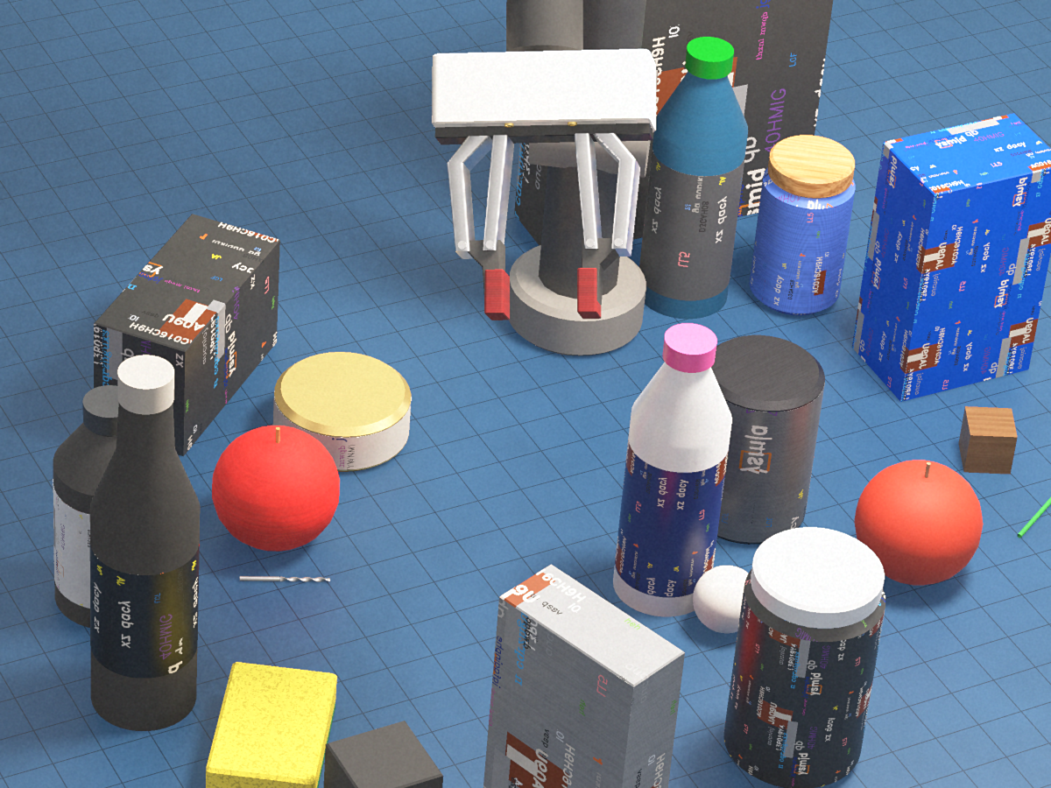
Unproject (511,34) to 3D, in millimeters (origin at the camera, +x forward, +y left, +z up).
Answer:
(1962, 7, 193)

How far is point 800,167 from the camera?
2.366 metres

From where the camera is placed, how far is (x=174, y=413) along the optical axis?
2.243m

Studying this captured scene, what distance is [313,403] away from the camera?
2255 mm

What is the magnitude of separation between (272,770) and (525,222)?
1.935 feet

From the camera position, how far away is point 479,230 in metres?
2.478

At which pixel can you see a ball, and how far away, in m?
(720, 598), 2.137 m

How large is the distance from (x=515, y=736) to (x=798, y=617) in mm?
172

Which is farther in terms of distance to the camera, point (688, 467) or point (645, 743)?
point (688, 467)

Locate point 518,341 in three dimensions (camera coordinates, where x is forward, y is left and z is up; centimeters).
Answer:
(238.0, 0.5, 3.4)

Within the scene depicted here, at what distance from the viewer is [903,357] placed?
7.673 feet

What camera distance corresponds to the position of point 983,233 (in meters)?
2.297

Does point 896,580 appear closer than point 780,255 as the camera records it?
Yes

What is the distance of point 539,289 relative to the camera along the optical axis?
2368mm

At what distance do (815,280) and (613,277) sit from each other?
0.138 metres

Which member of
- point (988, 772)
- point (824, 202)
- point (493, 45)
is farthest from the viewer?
point (493, 45)

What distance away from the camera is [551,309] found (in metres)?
2.353

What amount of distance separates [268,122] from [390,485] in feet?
1.348
